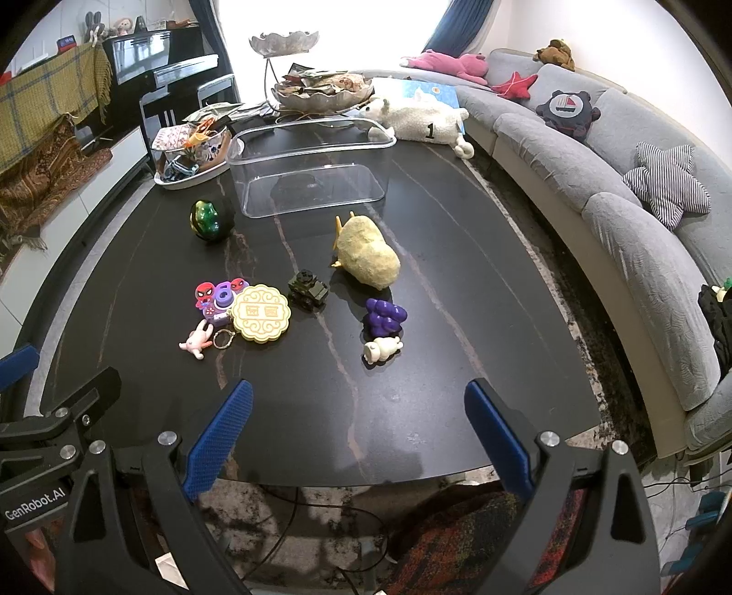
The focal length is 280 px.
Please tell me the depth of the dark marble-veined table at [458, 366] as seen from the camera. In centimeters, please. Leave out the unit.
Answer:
24.5
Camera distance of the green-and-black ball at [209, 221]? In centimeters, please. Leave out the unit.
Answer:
30.4
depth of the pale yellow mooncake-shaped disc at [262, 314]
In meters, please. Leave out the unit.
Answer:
0.251
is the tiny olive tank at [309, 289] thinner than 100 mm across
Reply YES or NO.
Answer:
YES
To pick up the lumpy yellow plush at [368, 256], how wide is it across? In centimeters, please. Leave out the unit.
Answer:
5.5
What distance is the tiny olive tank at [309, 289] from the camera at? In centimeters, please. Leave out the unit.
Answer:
26.7
